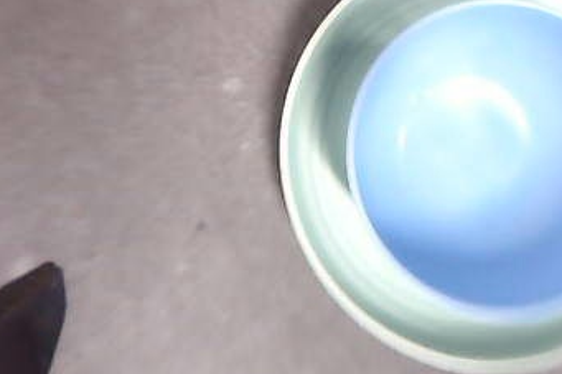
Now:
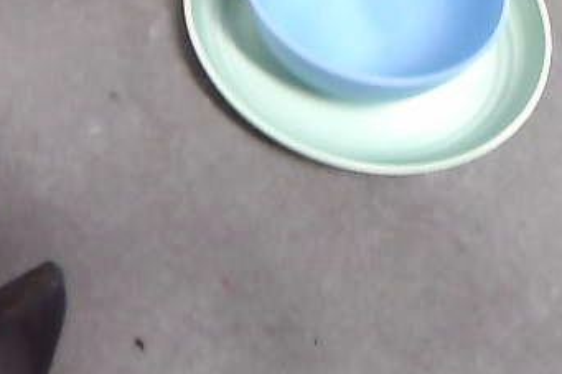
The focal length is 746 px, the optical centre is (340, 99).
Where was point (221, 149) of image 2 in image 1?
[308, 295]
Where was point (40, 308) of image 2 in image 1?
on the gripper
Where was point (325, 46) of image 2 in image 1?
[432, 175]
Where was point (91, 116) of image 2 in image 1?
[178, 251]
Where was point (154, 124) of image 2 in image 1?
[241, 263]
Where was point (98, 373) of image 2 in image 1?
out of view
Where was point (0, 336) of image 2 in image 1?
on the gripper
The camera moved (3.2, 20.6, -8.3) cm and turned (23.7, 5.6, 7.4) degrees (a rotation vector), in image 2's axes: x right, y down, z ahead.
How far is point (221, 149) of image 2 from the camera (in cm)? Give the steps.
Match in image 1: (308, 295)
Lens distortion: small
Corrected for the turn = (308, 295) rotated by (-23.7, -5.6, -7.4) degrees = (273, 703)
Shift in y = 703 - 149 = 554 px
Pixels from centre = 703 - 99 = 604 px
Depth = (focal length · move down - pixels from centre · move ahead) / shift = (746 · 20.6 - 604 · (-8.3)) / 554 = (15367.6 - (-5013.2)) / 554 = 20380.8 / 554 = 36.8 cm
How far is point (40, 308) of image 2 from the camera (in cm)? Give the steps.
Match in image 1: it moves with the camera, so can't triangulate
Estimated depth ≈ 11.3 cm
